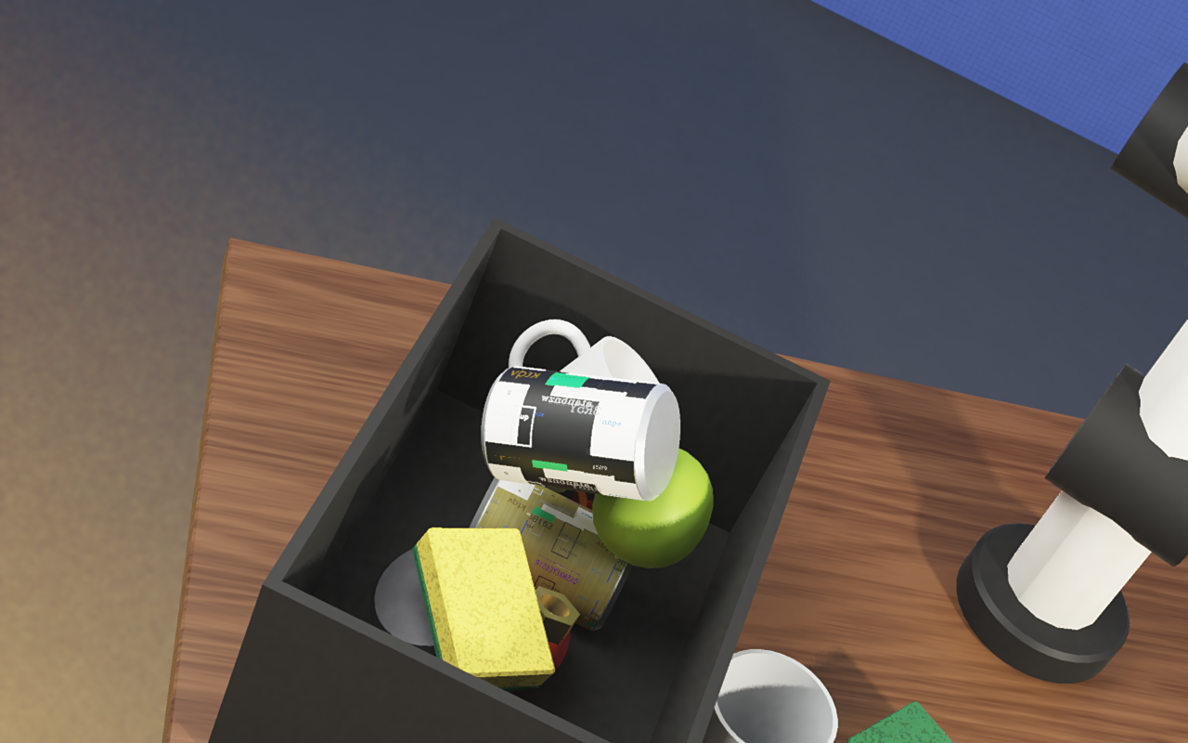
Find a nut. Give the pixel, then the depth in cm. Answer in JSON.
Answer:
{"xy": [556, 614], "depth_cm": 128.1}

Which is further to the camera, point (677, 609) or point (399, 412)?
point (677, 609)

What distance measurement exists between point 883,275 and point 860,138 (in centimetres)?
35.0

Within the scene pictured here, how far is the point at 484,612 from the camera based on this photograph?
3.971 ft

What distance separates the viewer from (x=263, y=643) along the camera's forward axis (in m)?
1.13

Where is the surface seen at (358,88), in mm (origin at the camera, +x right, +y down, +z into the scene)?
(-362, -434, 3057)

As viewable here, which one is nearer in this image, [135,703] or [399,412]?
[399,412]

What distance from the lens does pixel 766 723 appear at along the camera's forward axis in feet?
4.27

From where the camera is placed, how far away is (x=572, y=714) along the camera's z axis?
1.32 m

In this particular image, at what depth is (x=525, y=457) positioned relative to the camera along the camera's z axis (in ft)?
4.08

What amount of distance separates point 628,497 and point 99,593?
1189 millimetres

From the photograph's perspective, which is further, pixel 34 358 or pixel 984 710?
pixel 34 358

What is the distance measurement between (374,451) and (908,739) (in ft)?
1.37

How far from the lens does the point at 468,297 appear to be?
1.38 metres

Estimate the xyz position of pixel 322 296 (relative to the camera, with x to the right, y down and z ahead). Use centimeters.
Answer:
(-20.8, -5.7, 152.3)

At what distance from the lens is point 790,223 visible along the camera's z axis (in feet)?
10.43

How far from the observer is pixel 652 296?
138.1cm

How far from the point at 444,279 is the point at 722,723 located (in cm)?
166.5
